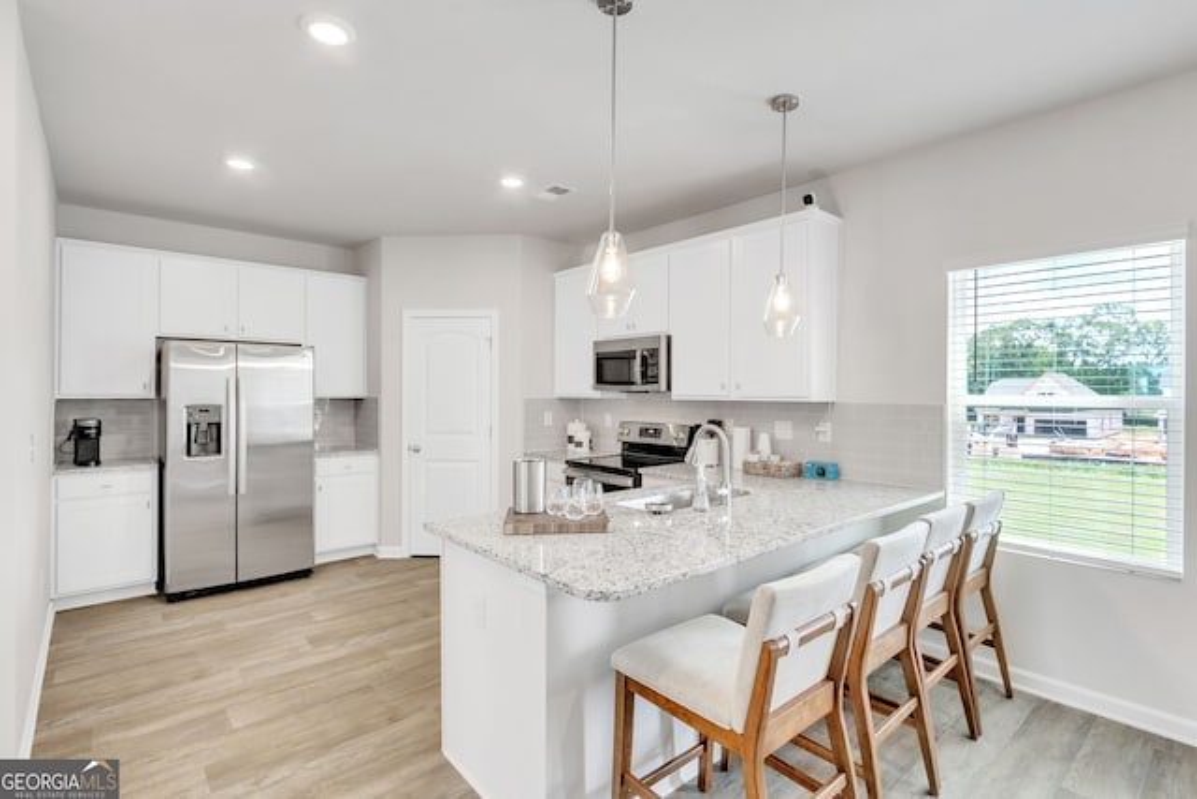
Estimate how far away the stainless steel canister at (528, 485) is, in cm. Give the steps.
Edges: (528, 457), (528, 514)
Physical size ≈ 19.8 cm
Size in pixels = 514 - 457 = 57 px
Focal length ≈ 620 px
Depth = focal length × physical size / size in pixels = 620 × 19.8 / 57 = 215.4 cm
